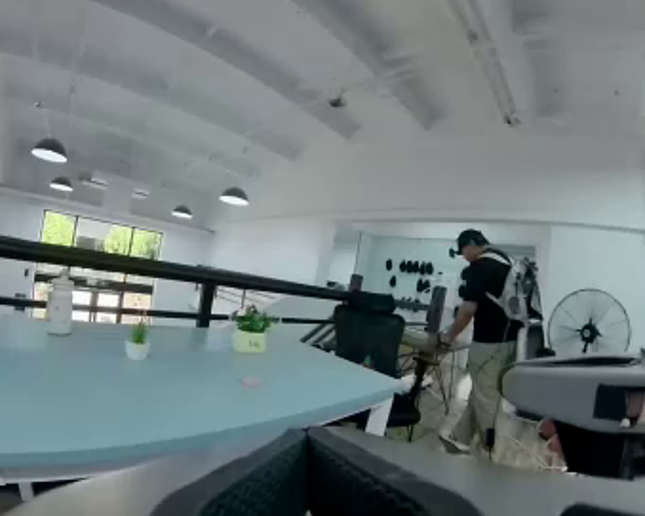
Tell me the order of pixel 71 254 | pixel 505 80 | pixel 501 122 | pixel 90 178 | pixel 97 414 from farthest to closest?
pixel 90 178 > pixel 501 122 > pixel 505 80 > pixel 71 254 > pixel 97 414

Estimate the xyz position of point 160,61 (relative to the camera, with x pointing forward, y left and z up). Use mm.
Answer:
(3291, 2169, 2781)

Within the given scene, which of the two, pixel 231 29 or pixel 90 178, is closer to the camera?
pixel 231 29

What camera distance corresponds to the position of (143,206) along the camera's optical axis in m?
5.87

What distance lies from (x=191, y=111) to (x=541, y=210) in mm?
5156

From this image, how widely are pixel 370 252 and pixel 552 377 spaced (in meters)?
5.86

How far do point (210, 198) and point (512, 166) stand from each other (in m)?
6.12

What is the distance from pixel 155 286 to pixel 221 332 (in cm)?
575.9

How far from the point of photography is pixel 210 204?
21.681 feet

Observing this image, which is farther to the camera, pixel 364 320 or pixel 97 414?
pixel 364 320

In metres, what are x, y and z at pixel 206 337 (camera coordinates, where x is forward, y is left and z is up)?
(1.048, 0.457, -0.311)

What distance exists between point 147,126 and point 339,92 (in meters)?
3.76

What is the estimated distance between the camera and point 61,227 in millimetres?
4839

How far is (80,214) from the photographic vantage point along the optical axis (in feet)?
16.55

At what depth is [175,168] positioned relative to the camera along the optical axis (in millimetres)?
6046

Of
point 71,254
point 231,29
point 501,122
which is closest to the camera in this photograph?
point 71,254

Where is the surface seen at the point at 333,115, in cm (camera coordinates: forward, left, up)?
(446.2, -19.9, 230.8)

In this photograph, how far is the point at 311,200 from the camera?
5302mm

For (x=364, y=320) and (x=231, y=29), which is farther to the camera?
(x=231, y=29)

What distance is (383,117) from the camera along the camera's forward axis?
4.25 metres

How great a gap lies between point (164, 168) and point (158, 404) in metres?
6.78

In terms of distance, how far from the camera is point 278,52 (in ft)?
10.80

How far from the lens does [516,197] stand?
3183 millimetres
